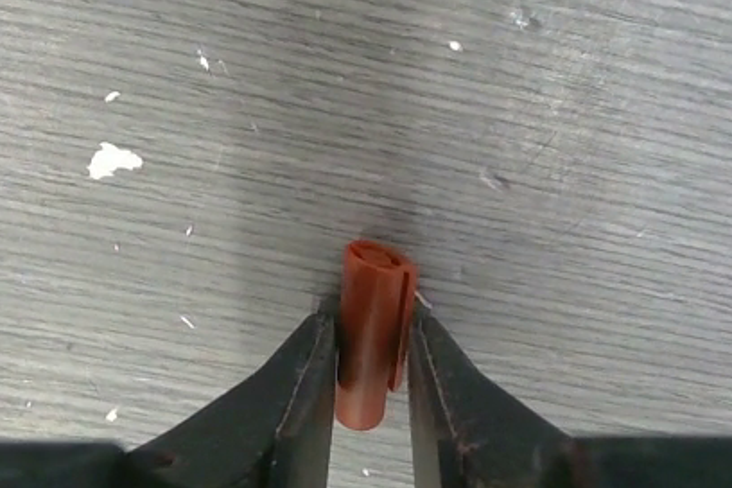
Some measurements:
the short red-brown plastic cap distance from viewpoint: 136 millimeters.
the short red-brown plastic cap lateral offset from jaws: Right: 1 millimeter.
